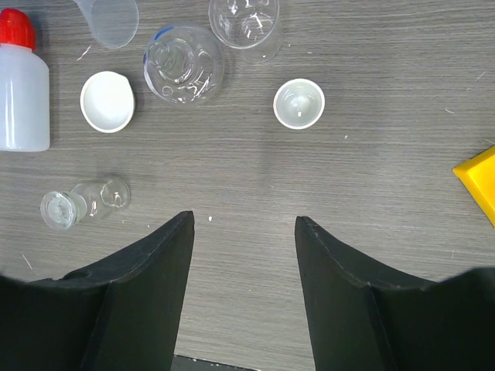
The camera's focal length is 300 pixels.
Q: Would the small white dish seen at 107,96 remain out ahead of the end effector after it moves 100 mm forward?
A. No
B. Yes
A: B. Yes
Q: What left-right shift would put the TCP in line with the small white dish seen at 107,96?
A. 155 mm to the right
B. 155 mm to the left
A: B. 155 mm to the left
